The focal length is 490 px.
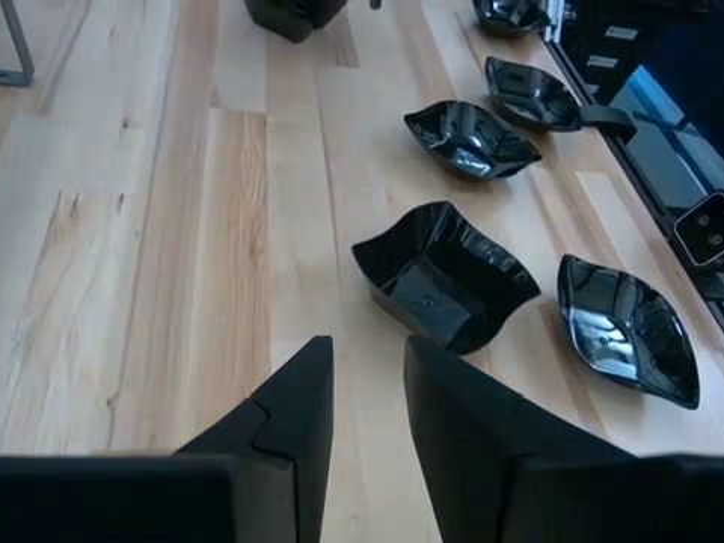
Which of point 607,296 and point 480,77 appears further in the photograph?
point 480,77

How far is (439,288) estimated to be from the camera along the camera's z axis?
1.029ft

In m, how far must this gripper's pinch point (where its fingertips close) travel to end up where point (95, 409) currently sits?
0.177

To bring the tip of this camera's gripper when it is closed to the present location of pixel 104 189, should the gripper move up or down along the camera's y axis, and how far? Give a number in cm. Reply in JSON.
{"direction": "up", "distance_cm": 7.2}

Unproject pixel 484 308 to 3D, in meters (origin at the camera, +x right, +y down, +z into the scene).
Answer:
(0.075, 0.023, 0.306)

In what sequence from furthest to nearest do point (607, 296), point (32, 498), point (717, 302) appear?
1. point (717, 302)
2. point (607, 296)
3. point (32, 498)

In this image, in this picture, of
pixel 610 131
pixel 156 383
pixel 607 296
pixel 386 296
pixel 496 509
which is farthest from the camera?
pixel 610 131

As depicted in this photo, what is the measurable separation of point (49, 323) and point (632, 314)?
340 mm

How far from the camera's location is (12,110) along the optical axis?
31.9 centimetres

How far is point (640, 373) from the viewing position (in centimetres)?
29.0

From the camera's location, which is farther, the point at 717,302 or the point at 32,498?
the point at 717,302

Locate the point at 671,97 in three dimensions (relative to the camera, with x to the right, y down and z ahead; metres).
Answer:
(1.383, -0.780, 2.279)

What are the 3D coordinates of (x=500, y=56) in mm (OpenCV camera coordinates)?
(143, -225, 522)

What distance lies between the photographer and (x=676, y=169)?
2.040 metres

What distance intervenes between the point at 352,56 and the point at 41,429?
0.391 metres

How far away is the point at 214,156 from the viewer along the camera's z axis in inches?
13.34

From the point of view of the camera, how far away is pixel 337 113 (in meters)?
0.399

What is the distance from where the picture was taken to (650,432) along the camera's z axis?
0.291 meters

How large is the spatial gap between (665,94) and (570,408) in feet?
8.281

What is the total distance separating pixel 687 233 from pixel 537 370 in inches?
7.27

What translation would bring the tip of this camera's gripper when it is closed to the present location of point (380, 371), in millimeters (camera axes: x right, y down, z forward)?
(8, 35, 161)

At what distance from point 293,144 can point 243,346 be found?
0.173 m

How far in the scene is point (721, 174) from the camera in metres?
2.036

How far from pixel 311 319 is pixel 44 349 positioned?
13.9 cm

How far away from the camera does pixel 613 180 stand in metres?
0.433

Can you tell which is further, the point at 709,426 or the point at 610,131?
the point at 610,131

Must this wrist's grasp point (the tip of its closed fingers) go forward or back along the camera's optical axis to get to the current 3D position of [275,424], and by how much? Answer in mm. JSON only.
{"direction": "back", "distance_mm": 45}
